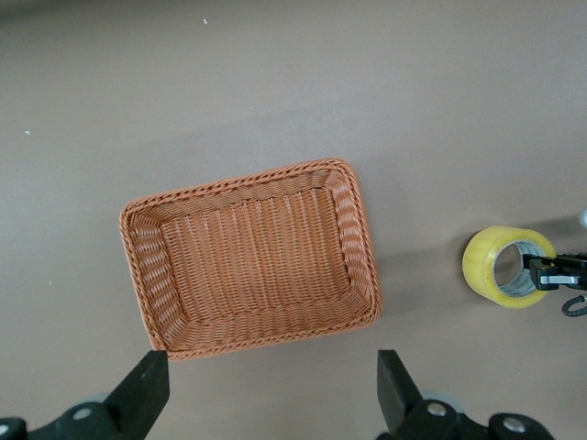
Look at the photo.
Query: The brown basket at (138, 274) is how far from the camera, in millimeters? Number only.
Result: 507
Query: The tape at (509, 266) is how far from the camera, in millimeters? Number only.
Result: 550
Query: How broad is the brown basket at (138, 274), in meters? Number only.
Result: 0.241
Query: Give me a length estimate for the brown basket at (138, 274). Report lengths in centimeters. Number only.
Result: 34.0
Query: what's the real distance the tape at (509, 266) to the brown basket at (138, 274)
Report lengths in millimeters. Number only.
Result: 559
